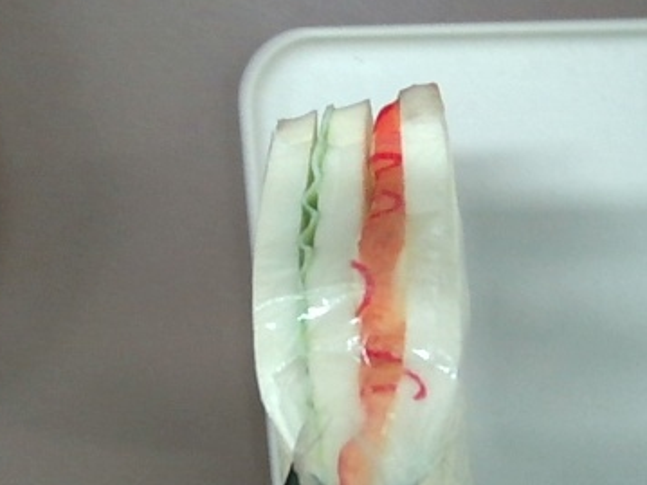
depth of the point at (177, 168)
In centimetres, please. Its depth is about 35.2 cm.
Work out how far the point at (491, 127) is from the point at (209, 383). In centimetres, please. Roughly 19.6 cm in a straight line.
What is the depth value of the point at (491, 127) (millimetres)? About 319 mm from the camera.
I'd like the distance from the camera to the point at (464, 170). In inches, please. Somewhere near 12.8 in.
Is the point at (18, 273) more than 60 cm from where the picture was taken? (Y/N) N.
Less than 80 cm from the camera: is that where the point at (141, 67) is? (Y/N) Y.
